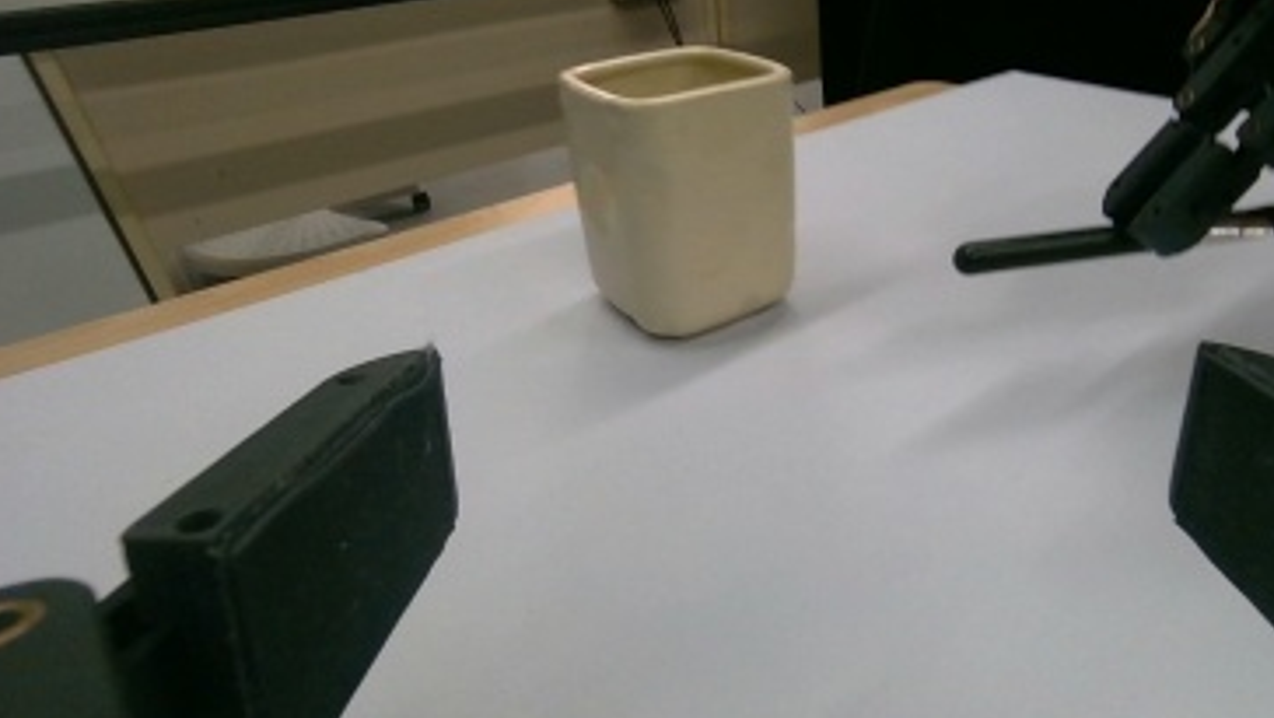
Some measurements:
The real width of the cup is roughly 94 mm.
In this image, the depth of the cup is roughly 285 mm.
